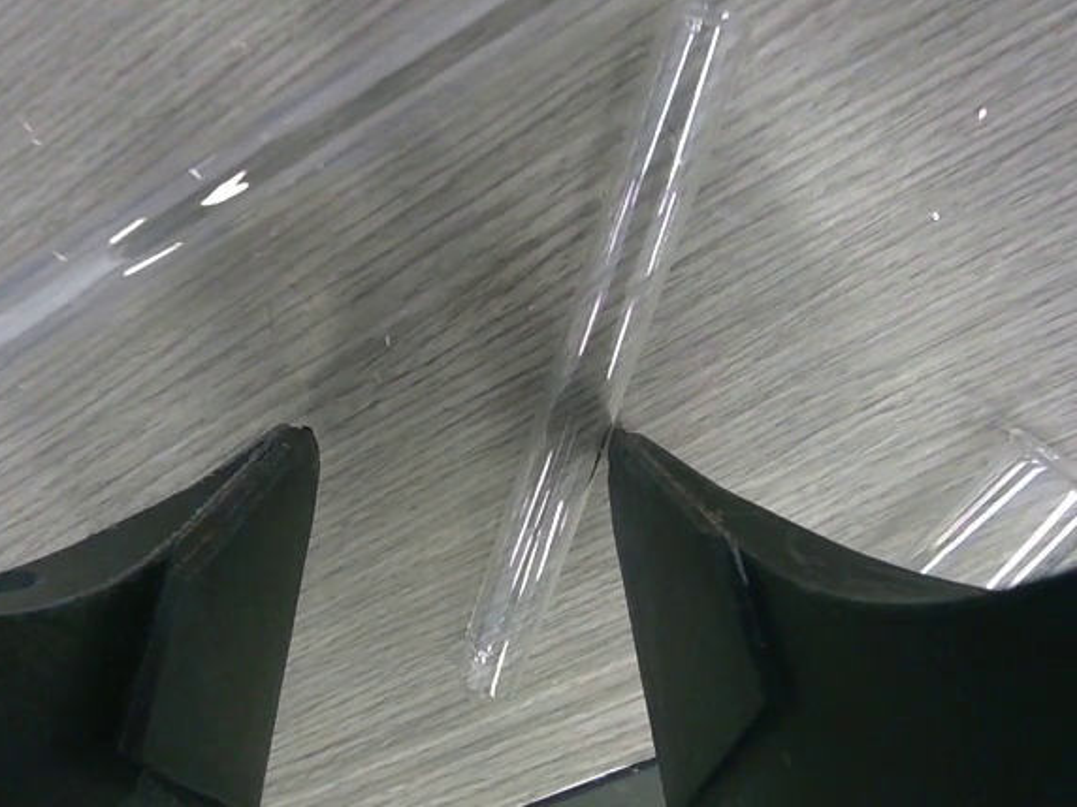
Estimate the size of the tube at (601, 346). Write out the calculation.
True size ≈ 15.5 cm
Edge pixels: (487, 695), (712, 8)
Size in the image = sqrt((712 - 487)^2 + (695 - 8)^2) = 723 px
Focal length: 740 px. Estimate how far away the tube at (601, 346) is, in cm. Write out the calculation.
Depth = focal length * true size / size in the image = 740 * 15.5 / 723 = 15.9 cm
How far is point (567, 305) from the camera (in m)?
0.146
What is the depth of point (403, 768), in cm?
18.8
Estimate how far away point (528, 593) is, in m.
0.168
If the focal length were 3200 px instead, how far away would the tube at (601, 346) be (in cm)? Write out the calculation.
Depth = focal length * true size / size in the image = 3200 * 15.5 / 723 = 68.6 cm
